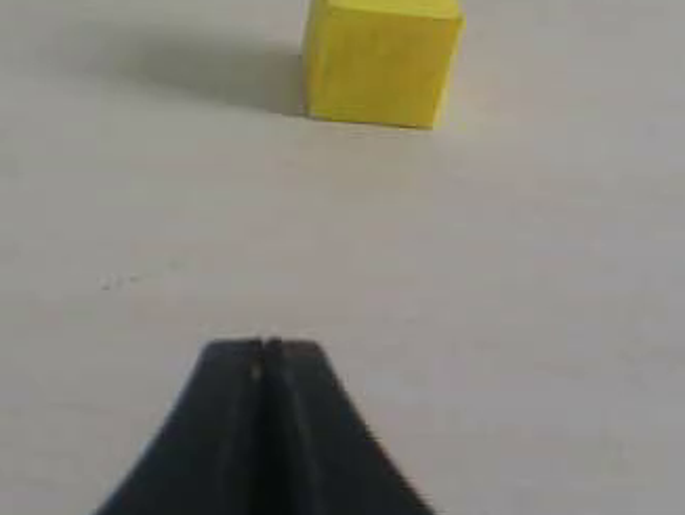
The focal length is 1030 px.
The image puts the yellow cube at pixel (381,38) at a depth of 0.44m.
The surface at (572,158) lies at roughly 0.48m from the camera.
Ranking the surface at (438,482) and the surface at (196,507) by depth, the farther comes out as the surface at (438,482).
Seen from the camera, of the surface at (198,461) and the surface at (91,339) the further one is the surface at (91,339).
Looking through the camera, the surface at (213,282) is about 0.38m away.
